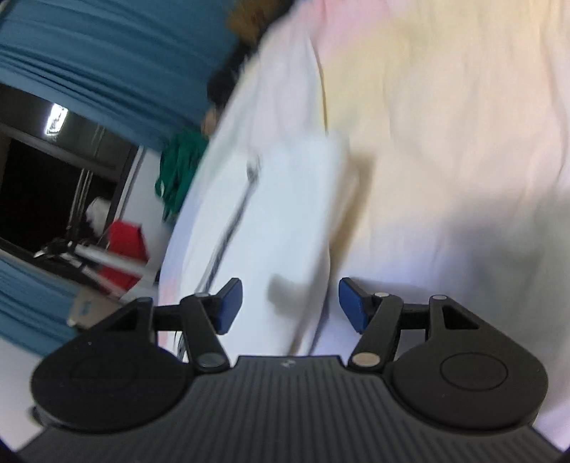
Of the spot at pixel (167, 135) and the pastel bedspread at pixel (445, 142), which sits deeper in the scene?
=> The spot at pixel (167, 135).
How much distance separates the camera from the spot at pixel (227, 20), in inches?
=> Approx. 51.6 in.
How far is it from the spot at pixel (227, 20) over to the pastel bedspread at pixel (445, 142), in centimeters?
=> Approx. 176.2 cm.
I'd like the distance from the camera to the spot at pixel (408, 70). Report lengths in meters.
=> Approx. 0.224 m.
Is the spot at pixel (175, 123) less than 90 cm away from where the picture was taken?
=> No.
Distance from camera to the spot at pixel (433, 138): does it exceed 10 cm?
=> Yes.
